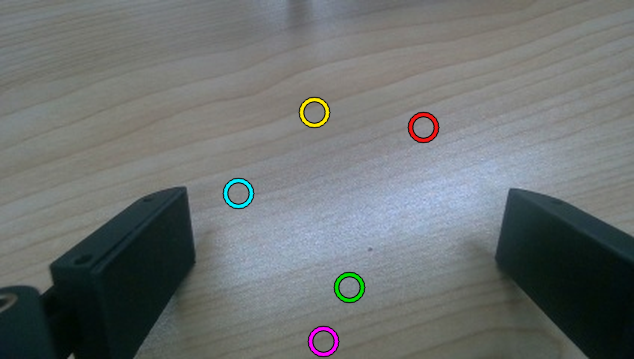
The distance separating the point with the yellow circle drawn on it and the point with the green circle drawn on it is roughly 64 mm.
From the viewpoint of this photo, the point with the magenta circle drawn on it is 86 mm away.
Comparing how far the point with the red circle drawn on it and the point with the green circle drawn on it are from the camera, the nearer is the point with the green circle drawn on it.
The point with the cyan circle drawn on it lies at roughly 106 mm from the camera.
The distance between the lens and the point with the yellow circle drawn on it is 121 mm.
